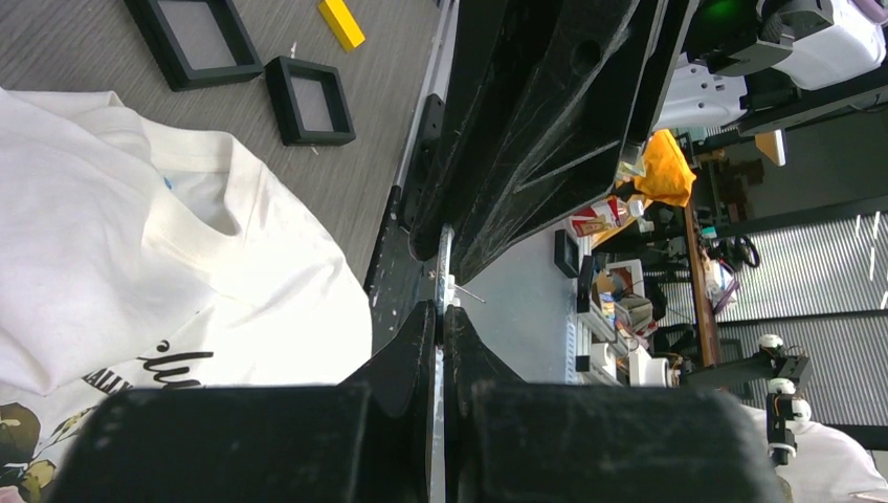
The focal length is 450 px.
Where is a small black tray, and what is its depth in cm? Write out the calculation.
Pixel: (285, 68)
Endpoints: (297, 60), (320, 144)
Size in the image = √((320 - 297)² + (144 - 60)²) = 87 px
Physical size ≈ 7.2 cm
Distance from the camera = focal length · physical size / size in the image = 450 · 7.2 / 87 = 37.2 cm
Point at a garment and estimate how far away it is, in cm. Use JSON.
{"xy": [180, 285], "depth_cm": 23.5}
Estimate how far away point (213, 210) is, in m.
0.313
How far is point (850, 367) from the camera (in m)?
3.039
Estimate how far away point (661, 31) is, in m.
0.155
